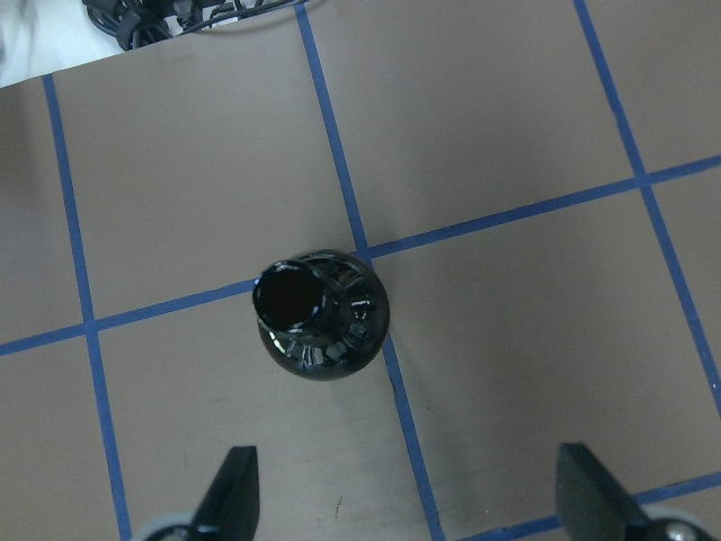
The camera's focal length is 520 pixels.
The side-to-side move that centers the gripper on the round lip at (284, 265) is 4.1 cm to the left.
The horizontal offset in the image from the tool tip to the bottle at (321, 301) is 2.7 cm to the left.
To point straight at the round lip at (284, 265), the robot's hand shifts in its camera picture up.
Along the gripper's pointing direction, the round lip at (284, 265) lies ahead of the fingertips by 3.1 cm.
